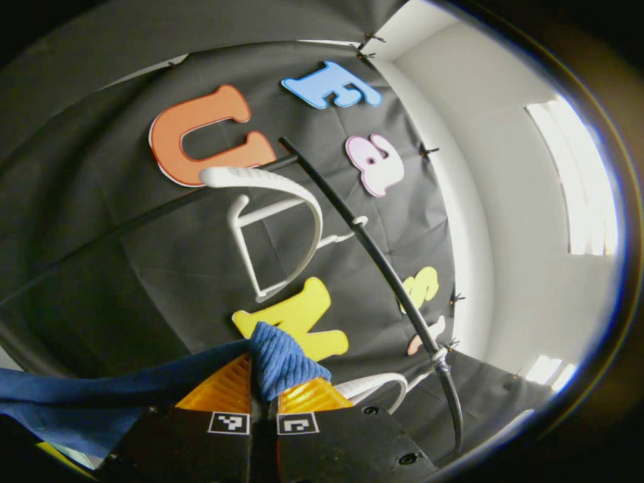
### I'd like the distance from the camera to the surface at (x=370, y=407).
70 millimetres

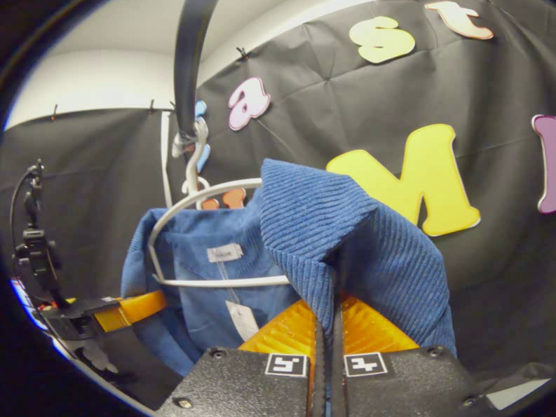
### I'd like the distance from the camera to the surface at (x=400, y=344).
71 millimetres

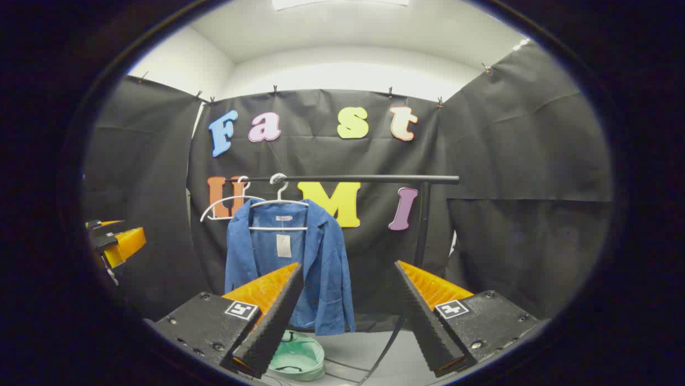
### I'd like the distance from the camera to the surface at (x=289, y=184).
975 millimetres

